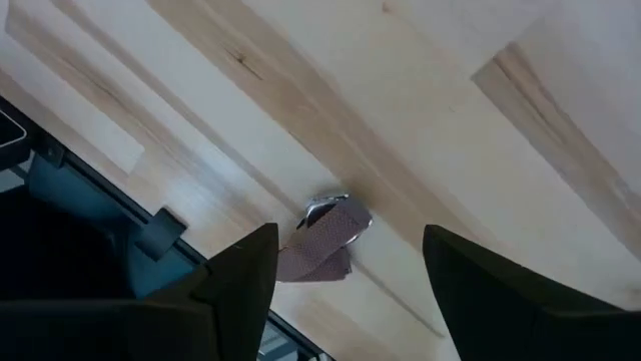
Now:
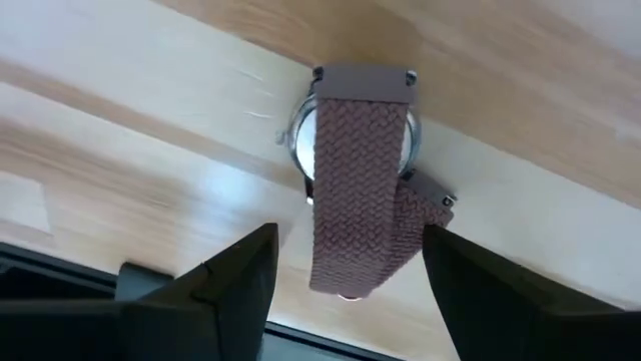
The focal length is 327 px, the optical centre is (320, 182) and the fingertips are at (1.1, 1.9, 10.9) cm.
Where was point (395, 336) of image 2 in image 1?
[311, 319]
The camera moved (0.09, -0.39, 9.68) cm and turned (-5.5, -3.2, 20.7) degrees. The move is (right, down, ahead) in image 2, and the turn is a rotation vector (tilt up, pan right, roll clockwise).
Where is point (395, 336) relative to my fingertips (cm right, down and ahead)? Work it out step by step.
Same point in image 1: (311, 319)
Lens distortion: small
With the camera's turn undone = (311, 319) rotated by (5.5, 3.2, -20.7) degrees = (371, 276)
Parallax in y = 276 - 336 = -60 px
Pixels from centre = 276 - 182 = 94 px
Depth = (focal length * move down - pixels from centre * move ahead) / parallax = (327 * (-0.39) - 94 * 9.68) / (-60) = (-127.53 - 909.92) / (-60) = -1037.45 / (-60) = 17.3 cm
Right of the camera = (x - centre x) * depth / focal length = (395 - 320) * 17.3 / 327 = 4.0 cm
Down from the camera = (y - centre y) * depth / focal length = (336 - 182) * 17.3 / 327 = 8.1 cm
Offset = (right, down, depth) - fingertips = (4.0, 8.1, 17.3) - (1.1, 1.9, 10.9) = (2.9, 6.2, 6.4) cm
Between the fingers? no
